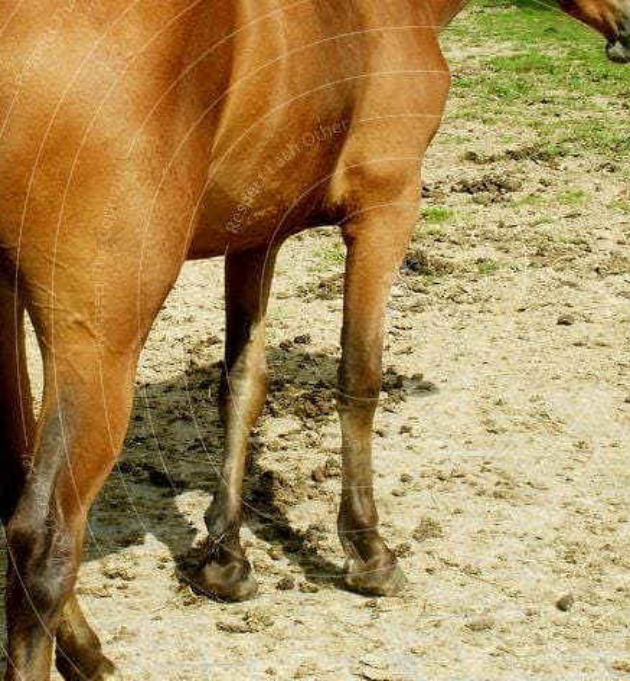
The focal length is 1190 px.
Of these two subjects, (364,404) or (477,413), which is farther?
(477,413)

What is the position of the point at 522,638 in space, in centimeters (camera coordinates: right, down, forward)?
(76, 110, 435)

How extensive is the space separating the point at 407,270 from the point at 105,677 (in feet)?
16.4

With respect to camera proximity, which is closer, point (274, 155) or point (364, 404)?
point (274, 155)

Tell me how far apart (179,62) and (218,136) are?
340 mm

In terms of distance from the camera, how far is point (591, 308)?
770cm

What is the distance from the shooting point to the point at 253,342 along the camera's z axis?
5146 millimetres

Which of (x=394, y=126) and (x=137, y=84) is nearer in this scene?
(x=137, y=84)

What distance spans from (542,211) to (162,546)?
209 inches

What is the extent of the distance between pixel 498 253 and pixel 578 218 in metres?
0.95

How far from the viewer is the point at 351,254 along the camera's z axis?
15.5ft

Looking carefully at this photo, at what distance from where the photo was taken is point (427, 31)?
4.83 meters

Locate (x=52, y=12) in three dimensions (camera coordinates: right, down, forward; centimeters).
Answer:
(-66, -83, 306)

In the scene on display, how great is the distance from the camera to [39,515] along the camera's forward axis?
321 cm

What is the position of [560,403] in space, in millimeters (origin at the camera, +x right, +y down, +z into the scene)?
(1338, 343, 6443)

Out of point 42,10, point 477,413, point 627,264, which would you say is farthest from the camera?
point 627,264

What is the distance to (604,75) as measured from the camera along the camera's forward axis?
13269 mm

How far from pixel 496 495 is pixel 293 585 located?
3.80ft

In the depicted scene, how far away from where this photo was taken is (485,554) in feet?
16.4

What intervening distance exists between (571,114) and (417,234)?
3524 mm

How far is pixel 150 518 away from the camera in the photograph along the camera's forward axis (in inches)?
213

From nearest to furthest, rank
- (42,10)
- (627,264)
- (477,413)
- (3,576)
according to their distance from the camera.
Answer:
(42,10) → (3,576) → (477,413) → (627,264)

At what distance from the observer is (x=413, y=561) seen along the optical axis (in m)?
4.99
